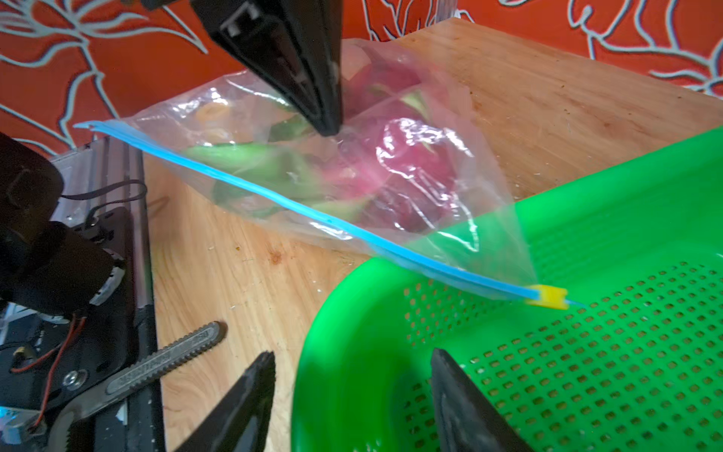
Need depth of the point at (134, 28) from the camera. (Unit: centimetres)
38.5 centimetres

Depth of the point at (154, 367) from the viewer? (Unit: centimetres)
20.5 centimetres

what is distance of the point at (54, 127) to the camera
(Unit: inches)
15.9 inches

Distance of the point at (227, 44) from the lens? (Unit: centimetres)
13.3 centimetres

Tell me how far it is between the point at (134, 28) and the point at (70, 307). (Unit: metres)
0.389 metres

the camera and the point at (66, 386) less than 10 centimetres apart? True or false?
false

